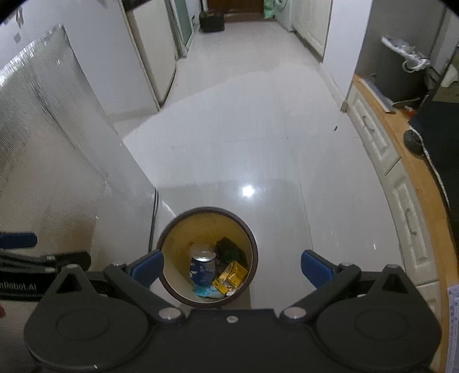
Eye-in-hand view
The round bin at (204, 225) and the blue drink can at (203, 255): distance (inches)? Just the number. 3.5
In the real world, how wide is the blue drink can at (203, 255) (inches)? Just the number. 2.9
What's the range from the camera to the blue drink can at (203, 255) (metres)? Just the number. 0.595
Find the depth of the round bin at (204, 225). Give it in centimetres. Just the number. 62.7
